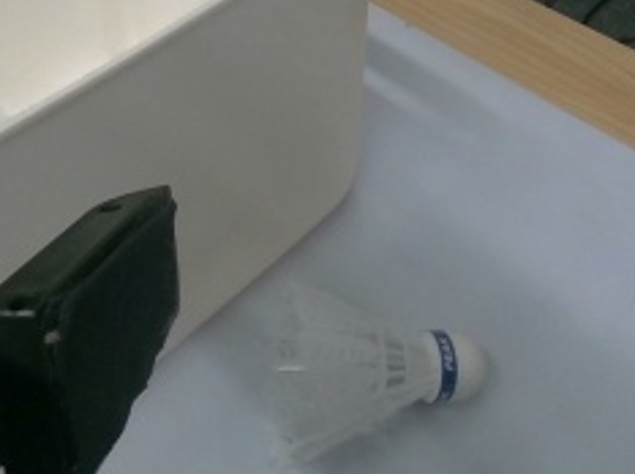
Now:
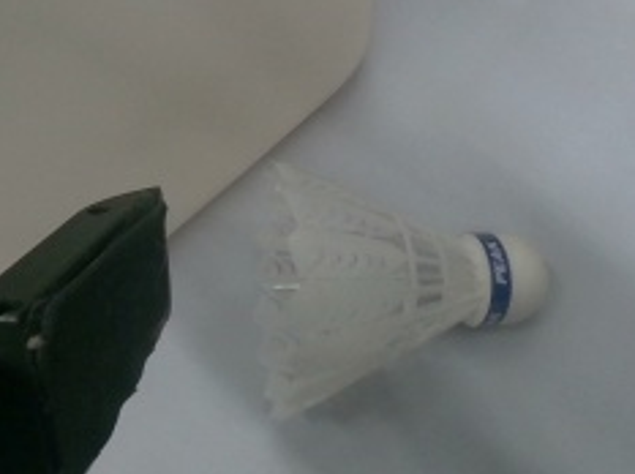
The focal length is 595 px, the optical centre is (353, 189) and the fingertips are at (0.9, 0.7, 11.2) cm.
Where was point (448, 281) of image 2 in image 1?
[409, 368]
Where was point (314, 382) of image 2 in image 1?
[309, 442]
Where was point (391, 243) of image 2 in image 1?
[368, 339]
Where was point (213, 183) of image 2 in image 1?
[231, 287]
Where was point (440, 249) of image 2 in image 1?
[404, 343]
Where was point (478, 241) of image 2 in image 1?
[433, 337]
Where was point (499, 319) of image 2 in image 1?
[448, 397]
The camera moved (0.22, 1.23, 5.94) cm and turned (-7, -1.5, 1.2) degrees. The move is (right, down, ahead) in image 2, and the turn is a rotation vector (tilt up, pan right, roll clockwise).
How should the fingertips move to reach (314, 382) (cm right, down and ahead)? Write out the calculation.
Same point in image 1: (309, 442)
Lens distortion: small, but the parallax is too slight for a reliable depth
Depth by eye ≈ 14.9 cm
Right of the camera = (x − centre x) × depth / focal length = (314 − 353) × 14.9 / 595 = -1.0 cm
Down from the camera = (y − centre y) × depth / focal length = (382 − 189) × 14.9 / 595 = 4.8 cm
Offset = (right, down, depth) − fingertips = (-1.0, 4.8, 14.9) − (0.9, 0.7, 11.2) = (-1.9, 4.1, 3.7) cm
Would the fingertips close on that exact spot? no
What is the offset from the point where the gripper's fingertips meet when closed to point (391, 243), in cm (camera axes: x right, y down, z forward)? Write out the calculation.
Same point in image 1: (368, 339)
Lens distortion: small
With the camera's turn undone = (368, 339) rotated by (7, 1.5, -1.2) degrees = (385, 263)
Shift in y = 263 − 243 = 20 px
Pixels from centre = 263 − 189 = 74 px
Depth = (focal length × move down − pixels from centre × move ahead) / shift = (595 × 1.23 − 74 × 5.94) / 20 = (731.85 − 439.56) / 20 = 292.29 / 20 = 14.6 cm
Right of the camera = (x − centre x) × depth / focal length = (391 − 353) × 14.6 / 595 = 0.9 cm
Down from the camera = (y − centre y) × depth / focal length = (243 − 189) × 14.6 / 595 = 1.3 cm
Offset = (right, down, depth) − fingertips = (0.9, 1.3, 14.6) − (0.9, 0.7, 11.2) = (0.0, 0.6, 3.4) cm
Would the fingertips close on that exact spot? no
